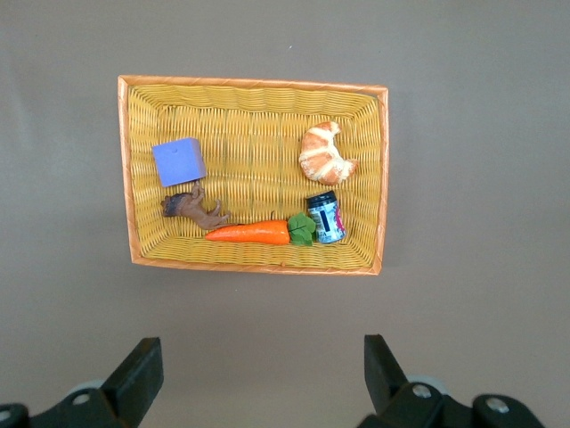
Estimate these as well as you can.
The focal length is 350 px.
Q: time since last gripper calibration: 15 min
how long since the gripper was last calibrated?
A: It was last calibrated 15 minutes ago.
Q: Camera distance of point x=222, y=109 in meters? No need to be exact. Answer in JSON.
A: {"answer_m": 0.56}
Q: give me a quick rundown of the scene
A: A rectangular wicker basket with a handful of small items in it sits on a plain grey surface, seen from above. Two black gripper fingers show at the bottom edge, clear of the basket.
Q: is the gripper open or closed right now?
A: Open, jaws wide apart
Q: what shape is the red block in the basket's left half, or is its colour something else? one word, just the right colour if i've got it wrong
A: Blue
Q: Less than 0.7 metres from the camera: is that where the yellow basket at pixel x=254, y=83 is? Answer in JSON.
A: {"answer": true}
